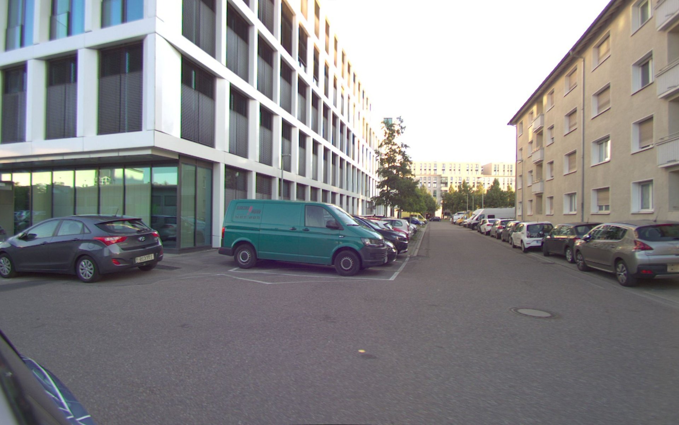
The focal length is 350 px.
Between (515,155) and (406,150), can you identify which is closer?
(406,150)

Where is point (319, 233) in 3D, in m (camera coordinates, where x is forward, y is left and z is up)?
(9.28, 0.38, -0.57)

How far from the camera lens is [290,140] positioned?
22122mm

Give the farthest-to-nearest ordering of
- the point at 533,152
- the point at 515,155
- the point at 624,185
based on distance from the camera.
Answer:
the point at 515,155
the point at 533,152
the point at 624,185

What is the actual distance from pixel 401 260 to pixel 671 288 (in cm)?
757

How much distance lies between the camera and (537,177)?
31.8 metres

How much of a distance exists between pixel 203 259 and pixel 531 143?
111ft

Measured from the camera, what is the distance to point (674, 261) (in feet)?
26.5

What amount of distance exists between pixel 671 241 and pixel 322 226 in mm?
8238

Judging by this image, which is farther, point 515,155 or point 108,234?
point 515,155

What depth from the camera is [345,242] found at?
9.12m

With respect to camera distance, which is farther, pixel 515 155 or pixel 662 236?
pixel 515 155

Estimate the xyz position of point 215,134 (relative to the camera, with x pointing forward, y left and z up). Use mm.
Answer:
(14307, 4812, 3006)

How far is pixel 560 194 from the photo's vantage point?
25.9 m

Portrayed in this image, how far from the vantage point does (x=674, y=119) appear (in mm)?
14084

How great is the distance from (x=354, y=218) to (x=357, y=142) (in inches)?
1227

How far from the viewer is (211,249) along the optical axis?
14.1m

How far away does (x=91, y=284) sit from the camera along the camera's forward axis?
7.30 meters

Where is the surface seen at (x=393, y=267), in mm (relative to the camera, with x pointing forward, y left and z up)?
(11456, -1919, -1757)

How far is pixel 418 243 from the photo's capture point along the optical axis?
2228 centimetres

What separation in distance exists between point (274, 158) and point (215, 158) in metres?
5.87

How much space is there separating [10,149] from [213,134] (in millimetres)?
7273

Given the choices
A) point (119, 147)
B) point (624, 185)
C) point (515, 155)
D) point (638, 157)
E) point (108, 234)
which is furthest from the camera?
point (515, 155)
